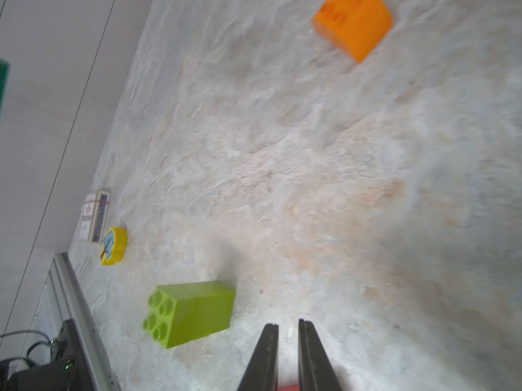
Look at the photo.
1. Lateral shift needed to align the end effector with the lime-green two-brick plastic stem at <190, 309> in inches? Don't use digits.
three inches left
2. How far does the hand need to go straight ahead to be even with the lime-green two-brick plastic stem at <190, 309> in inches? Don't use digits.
two inches
